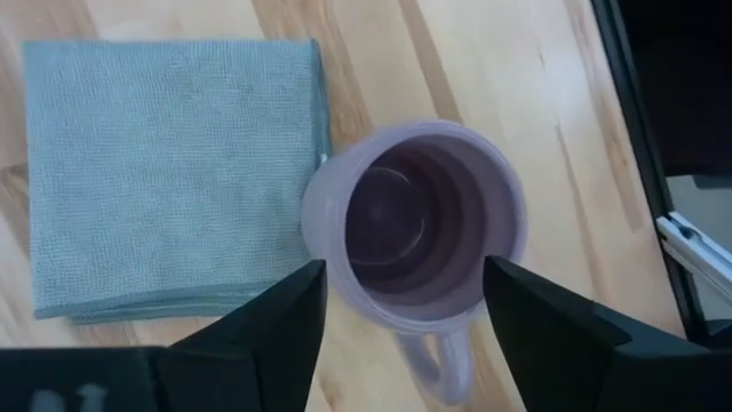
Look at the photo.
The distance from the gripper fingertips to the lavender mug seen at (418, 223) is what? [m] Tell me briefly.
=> Roughly 0.121 meters.
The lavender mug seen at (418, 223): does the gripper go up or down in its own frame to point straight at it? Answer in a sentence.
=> It's down in the gripper's frame.
